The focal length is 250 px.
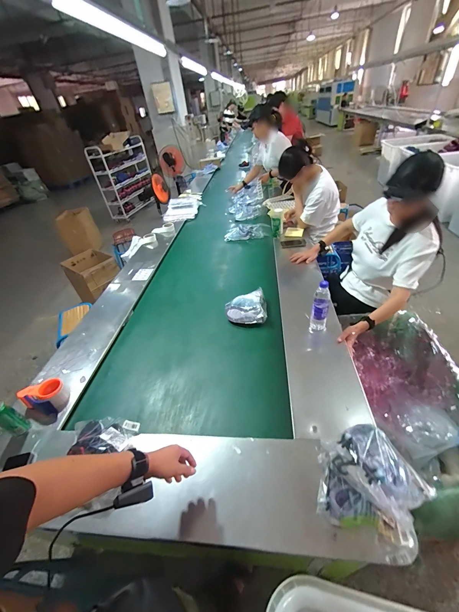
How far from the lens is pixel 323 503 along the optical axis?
603 millimetres

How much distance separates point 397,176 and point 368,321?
0.576 metres

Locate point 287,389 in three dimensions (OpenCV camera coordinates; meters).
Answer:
(0.205, 0.294, 0.881)

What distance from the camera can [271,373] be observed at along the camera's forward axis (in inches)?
36.62

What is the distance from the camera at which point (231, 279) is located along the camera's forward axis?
1655mm

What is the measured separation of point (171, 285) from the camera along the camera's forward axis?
5.105 feet

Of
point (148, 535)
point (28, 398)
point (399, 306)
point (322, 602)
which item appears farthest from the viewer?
point (399, 306)

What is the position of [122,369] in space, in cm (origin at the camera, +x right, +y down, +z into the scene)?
(-46.4, 27.2, 107.7)

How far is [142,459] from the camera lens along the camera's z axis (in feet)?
1.685

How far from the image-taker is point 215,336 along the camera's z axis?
1.189 metres

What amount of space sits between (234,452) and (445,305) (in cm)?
223.2

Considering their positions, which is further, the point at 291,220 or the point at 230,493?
the point at 291,220

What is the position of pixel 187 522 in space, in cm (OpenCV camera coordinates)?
(-11.9, 61.3, 70.7)

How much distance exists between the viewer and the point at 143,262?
176.2 cm

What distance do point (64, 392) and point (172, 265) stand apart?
3.378 feet

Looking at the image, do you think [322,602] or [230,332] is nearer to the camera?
[322,602]

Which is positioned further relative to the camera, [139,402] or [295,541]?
[139,402]

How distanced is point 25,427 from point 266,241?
1674 mm

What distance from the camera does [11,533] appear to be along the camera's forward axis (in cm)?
30.4

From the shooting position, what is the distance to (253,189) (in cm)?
270.5

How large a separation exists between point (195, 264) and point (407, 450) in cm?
150.2

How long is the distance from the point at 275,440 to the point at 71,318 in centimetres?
165.8

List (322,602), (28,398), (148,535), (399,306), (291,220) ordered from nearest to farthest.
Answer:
(322,602) → (148,535) → (28,398) → (399,306) → (291,220)
